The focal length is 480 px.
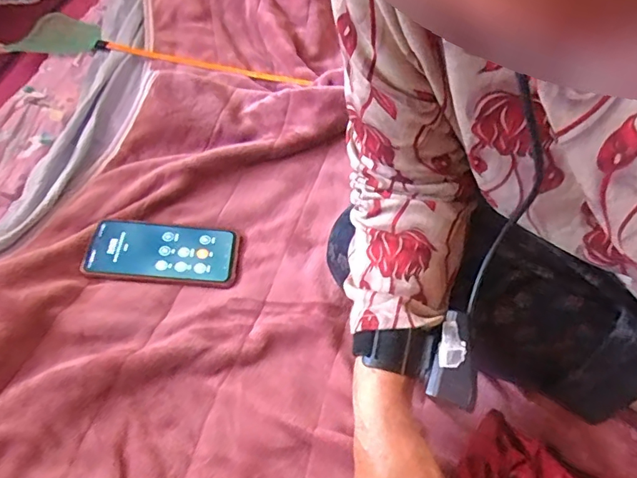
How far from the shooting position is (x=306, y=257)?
0.563 metres

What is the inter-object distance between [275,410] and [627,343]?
31.7 cm

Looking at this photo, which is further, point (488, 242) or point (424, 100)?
point (488, 242)

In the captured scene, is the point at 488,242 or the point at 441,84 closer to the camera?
the point at 441,84

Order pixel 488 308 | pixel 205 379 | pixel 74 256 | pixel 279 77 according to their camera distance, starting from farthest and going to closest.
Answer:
pixel 279 77
pixel 74 256
pixel 205 379
pixel 488 308

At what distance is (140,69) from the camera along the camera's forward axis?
753mm

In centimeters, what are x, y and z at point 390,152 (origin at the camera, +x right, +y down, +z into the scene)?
(5.1, -6.2, 34.3)

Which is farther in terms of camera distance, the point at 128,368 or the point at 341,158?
the point at 341,158

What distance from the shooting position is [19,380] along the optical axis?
434 mm

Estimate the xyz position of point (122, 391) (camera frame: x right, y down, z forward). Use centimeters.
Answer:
(-18.1, 14.0, 44.1)

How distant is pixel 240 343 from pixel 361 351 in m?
0.168

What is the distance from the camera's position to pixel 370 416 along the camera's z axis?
345mm

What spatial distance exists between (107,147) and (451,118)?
0.490 m

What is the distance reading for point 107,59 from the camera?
2.505 feet

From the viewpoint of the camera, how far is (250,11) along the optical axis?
0.822 metres

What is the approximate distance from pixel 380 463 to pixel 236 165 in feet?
1.396

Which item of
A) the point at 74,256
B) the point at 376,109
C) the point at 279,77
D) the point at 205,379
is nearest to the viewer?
the point at 376,109

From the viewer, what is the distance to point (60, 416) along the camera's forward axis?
42.2cm

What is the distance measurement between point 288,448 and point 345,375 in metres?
0.088

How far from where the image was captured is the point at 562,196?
12.66 inches

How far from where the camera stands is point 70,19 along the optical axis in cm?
82.4

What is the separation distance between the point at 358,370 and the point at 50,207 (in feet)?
1.404

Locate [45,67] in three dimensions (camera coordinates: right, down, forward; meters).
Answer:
(-0.424, -0.267, 0.740)
